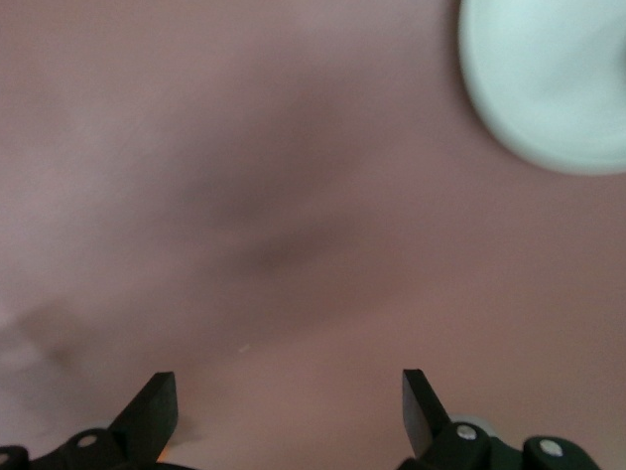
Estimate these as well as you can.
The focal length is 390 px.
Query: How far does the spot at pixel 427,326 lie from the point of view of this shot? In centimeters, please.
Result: 40.1 centimeters.
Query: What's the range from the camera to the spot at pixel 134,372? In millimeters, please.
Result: 479 millimeters.
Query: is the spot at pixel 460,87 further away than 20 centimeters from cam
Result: Yes.
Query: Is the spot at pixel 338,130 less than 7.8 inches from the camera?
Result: No.
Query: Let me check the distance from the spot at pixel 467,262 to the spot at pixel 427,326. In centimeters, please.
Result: 8.4 centimeters.
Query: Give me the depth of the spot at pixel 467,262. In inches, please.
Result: 14.2 inches.
